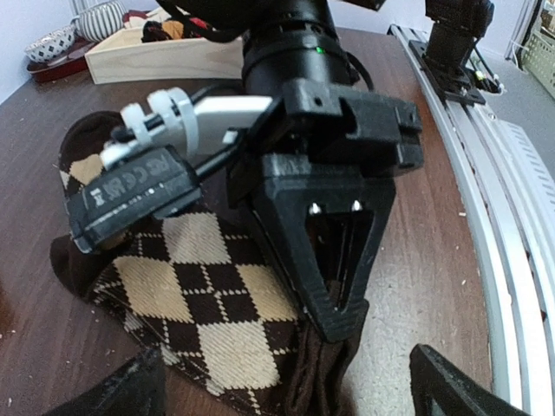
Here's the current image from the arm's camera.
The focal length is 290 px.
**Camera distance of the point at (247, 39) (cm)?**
About 14.2 cm.

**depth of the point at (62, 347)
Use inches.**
About 5.0 in.

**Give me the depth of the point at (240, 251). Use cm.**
About 16.2 cm.

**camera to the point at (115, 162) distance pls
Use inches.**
About 3.7 in.

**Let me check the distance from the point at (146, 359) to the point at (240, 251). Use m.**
About 0.087 m.

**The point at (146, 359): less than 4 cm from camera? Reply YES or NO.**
NO.

